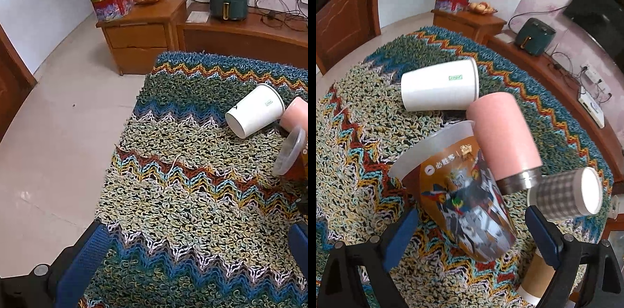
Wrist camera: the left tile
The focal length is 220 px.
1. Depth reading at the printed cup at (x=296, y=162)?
0.241 meters
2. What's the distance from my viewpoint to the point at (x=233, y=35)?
1.061 meters
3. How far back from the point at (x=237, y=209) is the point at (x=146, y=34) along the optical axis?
0.856 meters
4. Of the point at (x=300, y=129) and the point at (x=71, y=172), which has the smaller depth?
The point at (x=300, y=129)
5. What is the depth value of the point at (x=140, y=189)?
0.348 meters
